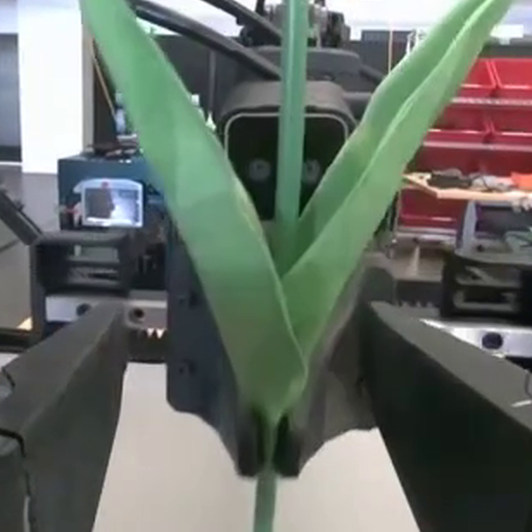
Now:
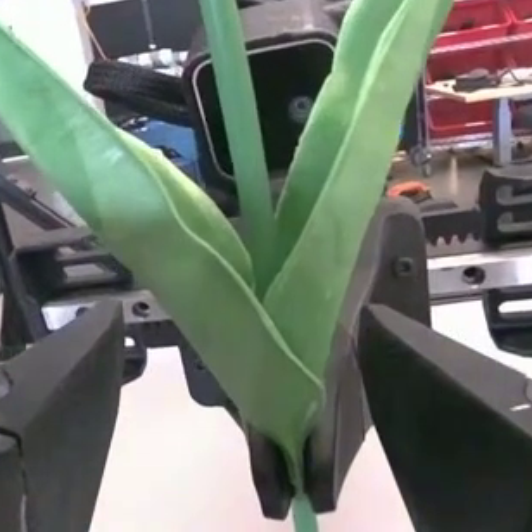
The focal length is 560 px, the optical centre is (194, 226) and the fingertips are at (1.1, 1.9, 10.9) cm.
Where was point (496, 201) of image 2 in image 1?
[455, 280]
